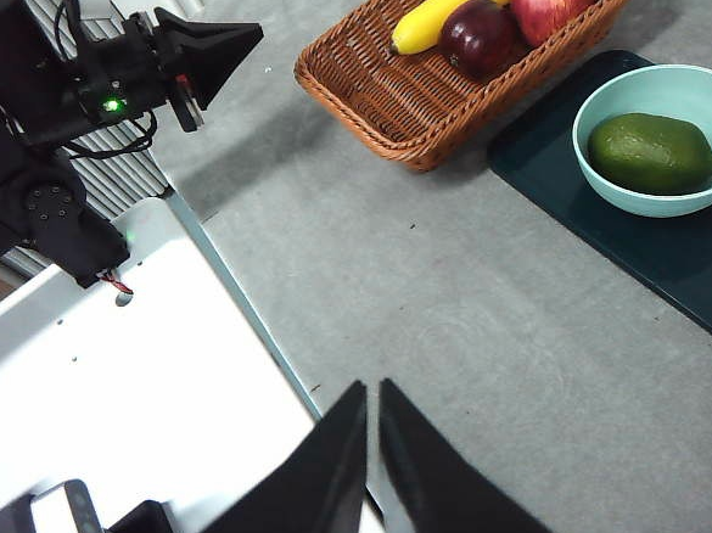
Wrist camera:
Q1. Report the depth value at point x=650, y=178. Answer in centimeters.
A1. Looking through the camera, point x=650, y=178 is about 37.8 centimeters away.

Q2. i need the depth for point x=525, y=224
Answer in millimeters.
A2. The estimated depth of point x=525, y=224 from the camera is 435 millimeters.

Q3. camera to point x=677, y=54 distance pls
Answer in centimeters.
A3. Point x=677, y=54 sits 46.9 centimeters from the camera.

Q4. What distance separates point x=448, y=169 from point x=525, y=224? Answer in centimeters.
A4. The direct distance between point x=448, y=169 and point x=525, y=224 works out to 9.0 centimeters.

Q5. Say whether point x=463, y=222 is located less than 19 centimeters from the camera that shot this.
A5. No

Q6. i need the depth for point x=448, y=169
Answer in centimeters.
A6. Point x=448, y=169 appears at a camera distance of 48.5 centimeters.

